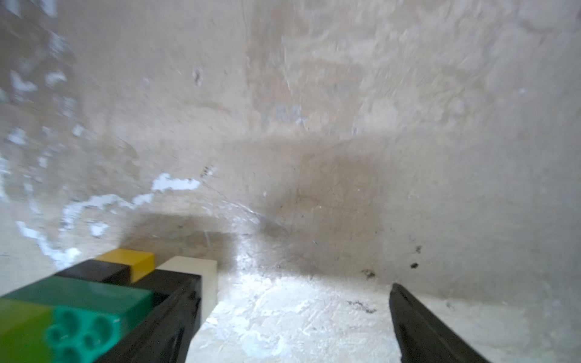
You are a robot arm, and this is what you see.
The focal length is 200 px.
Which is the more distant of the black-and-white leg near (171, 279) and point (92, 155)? point (92, 155)
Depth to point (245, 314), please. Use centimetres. ~14.2 centimetres
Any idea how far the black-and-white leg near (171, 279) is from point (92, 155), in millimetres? ~108 millimetres
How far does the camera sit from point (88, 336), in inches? ~3.6 inches
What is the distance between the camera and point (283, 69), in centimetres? ~12.8 centimetres
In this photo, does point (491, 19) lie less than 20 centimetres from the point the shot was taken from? yep
